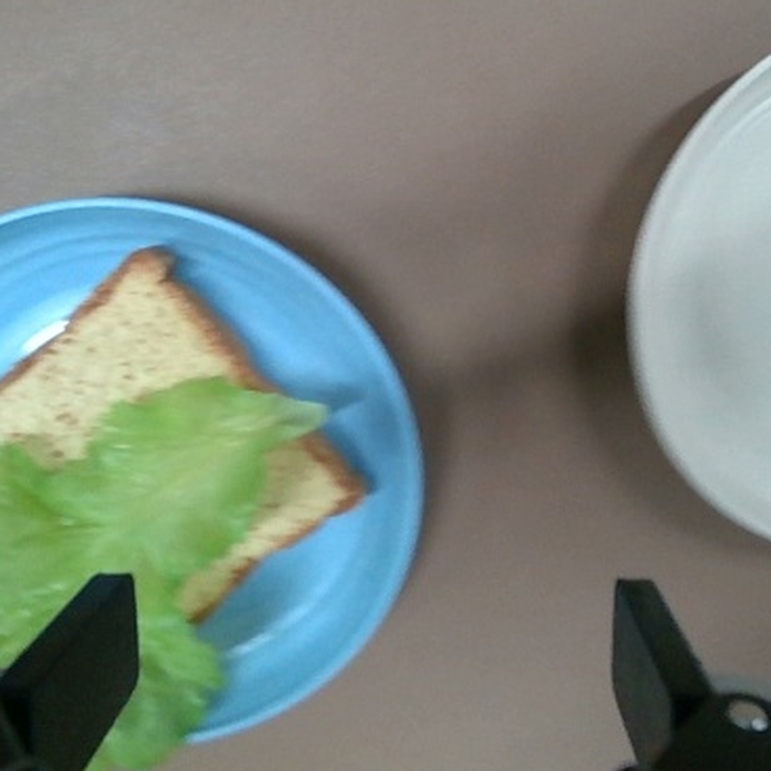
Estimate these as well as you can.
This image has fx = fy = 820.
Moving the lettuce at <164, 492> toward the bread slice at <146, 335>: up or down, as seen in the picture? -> up
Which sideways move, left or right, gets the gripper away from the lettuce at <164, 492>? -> right
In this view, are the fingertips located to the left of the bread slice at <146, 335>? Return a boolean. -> false
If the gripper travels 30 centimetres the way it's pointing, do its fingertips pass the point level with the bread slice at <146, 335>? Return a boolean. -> true
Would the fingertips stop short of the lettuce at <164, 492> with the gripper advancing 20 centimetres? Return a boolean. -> false
